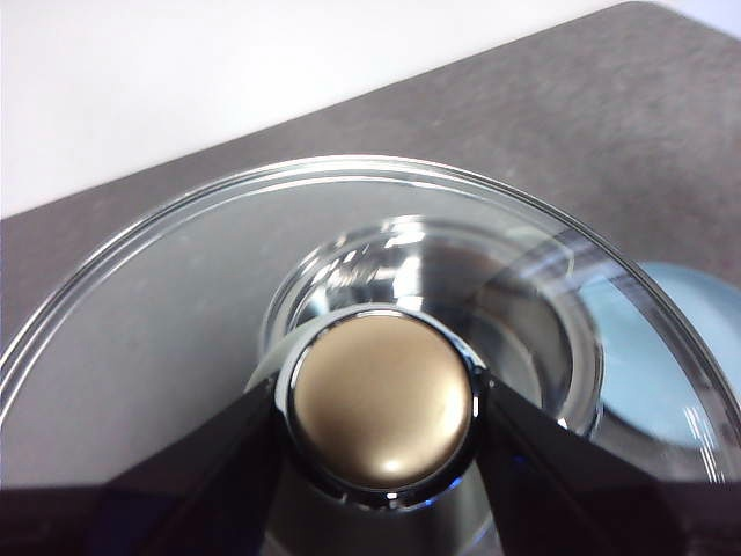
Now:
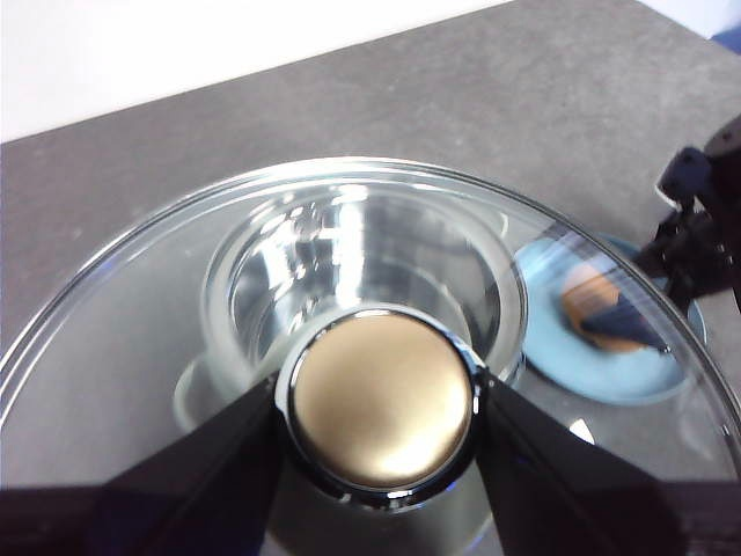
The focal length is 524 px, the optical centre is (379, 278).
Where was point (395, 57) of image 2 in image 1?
[439, 91]
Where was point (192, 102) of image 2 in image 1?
[241, 149]
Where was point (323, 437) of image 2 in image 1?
moved
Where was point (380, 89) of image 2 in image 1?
[425, 125]
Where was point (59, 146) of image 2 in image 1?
[116, 199]
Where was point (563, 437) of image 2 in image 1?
on the gripper
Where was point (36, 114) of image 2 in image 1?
[94, 168]
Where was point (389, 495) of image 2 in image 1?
moved
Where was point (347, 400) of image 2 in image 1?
moved
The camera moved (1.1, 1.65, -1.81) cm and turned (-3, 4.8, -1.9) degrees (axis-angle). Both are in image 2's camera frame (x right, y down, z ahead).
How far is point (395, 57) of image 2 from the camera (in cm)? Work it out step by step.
Same point in image 1: (439, 91)
Lens distortion: small
Without the rotation = (439, 91) rotated by (3, -4.8, 1.9) degrees = (402, 62)
Parallax in x = 402 - 395 = 7 px, too small to triangulate
Depth by eye ≈ 85.0 cm
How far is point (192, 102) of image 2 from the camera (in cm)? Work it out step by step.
Same point in image 1: (241, 149)
Lens distortion: small
Without the rotation = (241, 149) rotated by (3, -4.8, 1.9) degrees = (195, 110)
Parallax in y = 110 - 102 = 8 px, too small to triangulate
Depth by eye ≈ 75.7 cm
